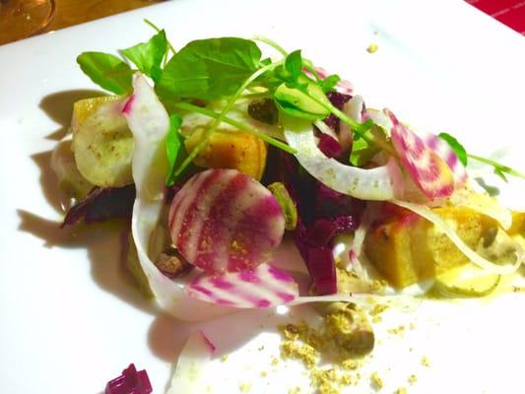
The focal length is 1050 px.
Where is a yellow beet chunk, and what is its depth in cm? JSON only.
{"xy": [423, 244], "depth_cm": 30.8}
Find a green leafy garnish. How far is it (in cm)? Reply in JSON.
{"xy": [209, 69], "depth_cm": 30.7}
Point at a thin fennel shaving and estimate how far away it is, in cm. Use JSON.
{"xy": [461, 243], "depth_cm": 30.4}
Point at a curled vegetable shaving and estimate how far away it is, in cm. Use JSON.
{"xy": [153, 200], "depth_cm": 30.5}
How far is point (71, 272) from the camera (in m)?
0.304
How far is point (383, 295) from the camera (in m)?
0.307
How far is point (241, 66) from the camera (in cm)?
30.8
